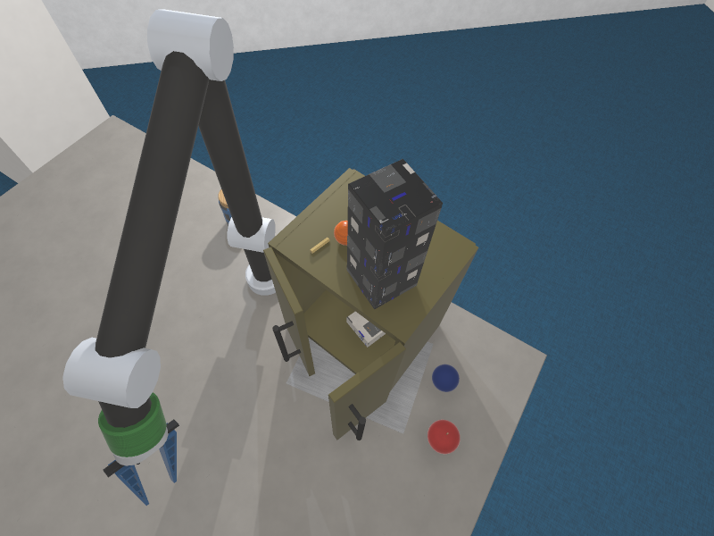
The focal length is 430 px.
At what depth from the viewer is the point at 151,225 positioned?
0.49 metres

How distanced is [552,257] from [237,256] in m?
1.59

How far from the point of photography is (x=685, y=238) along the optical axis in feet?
7.05

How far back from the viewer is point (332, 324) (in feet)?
3.17

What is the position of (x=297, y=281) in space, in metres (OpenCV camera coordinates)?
(-0.117, 0.027, 0.846)

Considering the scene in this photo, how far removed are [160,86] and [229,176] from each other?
0.20 metres

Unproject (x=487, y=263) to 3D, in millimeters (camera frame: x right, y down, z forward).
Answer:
(623, -19, 2043)

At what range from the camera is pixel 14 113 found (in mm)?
1621

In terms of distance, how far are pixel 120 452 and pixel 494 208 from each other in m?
2.02

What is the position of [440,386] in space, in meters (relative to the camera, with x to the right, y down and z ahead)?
(0.171, 0.243, 0.879)

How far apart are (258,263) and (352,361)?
11.56 inches

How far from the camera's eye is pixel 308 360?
2.724ft

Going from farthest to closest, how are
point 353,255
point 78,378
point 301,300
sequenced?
point 301,300, point 353,255, point 78,378

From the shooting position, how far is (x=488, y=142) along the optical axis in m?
2.45

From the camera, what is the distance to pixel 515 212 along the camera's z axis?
7.231 feet

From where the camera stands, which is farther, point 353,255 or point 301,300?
point 301,300

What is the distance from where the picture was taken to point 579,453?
1.63 metres

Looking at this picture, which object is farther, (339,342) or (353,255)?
(339,342)

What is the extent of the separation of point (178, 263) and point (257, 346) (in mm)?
304

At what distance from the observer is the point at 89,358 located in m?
0.48

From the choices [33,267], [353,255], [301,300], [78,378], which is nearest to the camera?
[78,378]

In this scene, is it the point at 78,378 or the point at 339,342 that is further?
the point at 339,342

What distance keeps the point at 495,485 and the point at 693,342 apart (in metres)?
1.11
